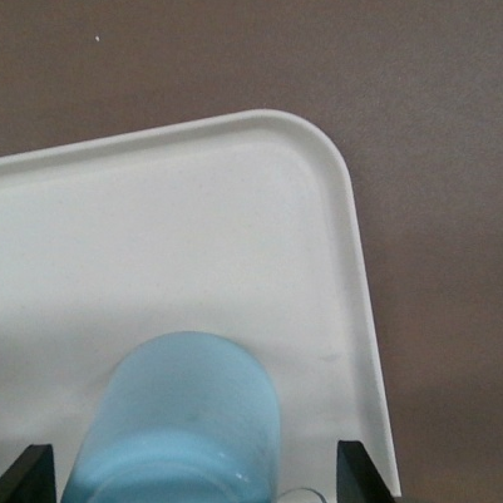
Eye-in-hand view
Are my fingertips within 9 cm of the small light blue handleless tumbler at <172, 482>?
yes
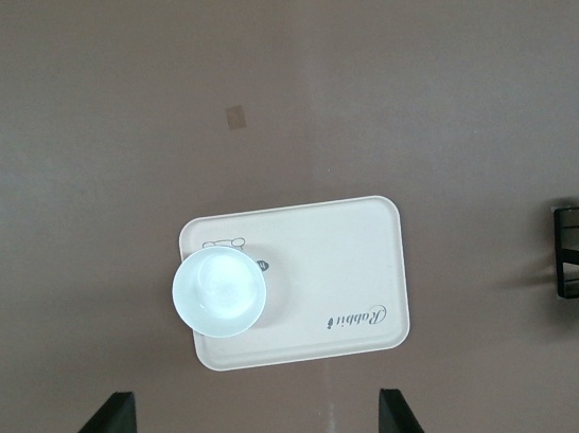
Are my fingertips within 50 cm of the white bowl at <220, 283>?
yes
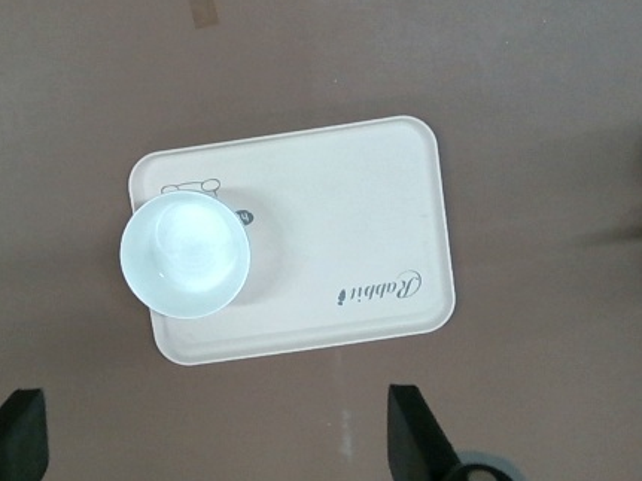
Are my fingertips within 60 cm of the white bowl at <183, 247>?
yes
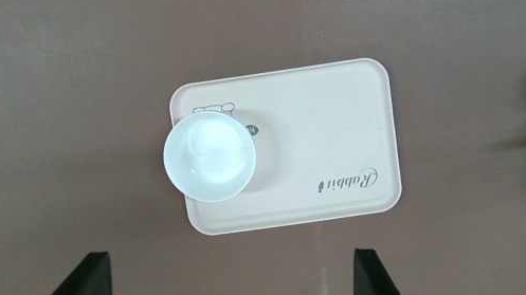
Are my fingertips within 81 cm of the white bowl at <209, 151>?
yes
